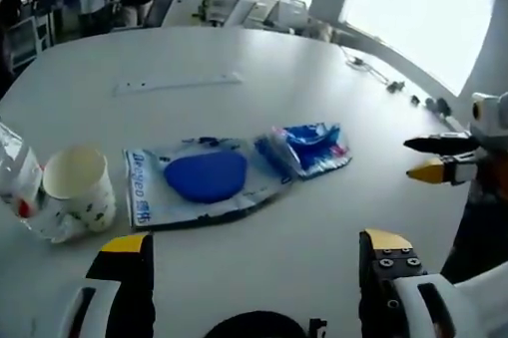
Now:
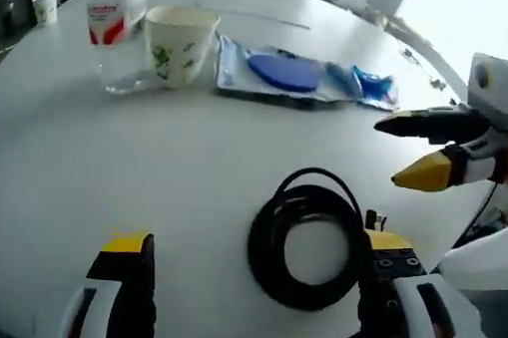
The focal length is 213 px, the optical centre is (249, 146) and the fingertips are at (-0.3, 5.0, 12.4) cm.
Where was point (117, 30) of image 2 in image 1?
[25, 207]
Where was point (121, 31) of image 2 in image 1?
[28, 207]
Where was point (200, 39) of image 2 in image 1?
[95, 198]
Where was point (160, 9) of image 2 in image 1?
[56, 162]
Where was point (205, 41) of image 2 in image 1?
[101, 196]
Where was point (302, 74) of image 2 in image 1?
[226, 171]
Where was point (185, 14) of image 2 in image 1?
[75, 174]
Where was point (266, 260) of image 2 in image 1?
out of view
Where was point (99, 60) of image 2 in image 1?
[25, 222]
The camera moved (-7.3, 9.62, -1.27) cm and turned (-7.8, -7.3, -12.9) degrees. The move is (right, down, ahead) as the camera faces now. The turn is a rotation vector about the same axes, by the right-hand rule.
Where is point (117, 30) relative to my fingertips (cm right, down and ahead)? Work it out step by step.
Same point in image 1: (25, 207)
Lens distortion: too large to triangulate
Depth by eye ≈ 13.6 cm
Right of the camera ≈ -11.4 cm
Down from the camera ≈ -10.0 cm
Offset = (right, down, depth) − fingertips = (-11.4, -10.0, 13.6) − (-0.3, 5.0, 12.4) = (-11.1, -15.0, 1.2) cm
If I closed now, would that point be between the fingertips? no
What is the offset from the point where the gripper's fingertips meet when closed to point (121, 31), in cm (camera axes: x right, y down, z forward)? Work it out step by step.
Same point in image 1: (28, 207)
Lens distortion: too large to triangulate
Depth by eye ≈ 13.9 cm
Right of the camera ≈ -11.2 cm
Down from the camera ≈ -10.0 cm
Offset = (right, down, depth) − fingertips = (-11.2, -10.0, 13.9) − (-0.3, 5.0, 12.4) = (-10.9, -15.0, 1.5) cm
If I closed now, would that point be between the fingertips? no
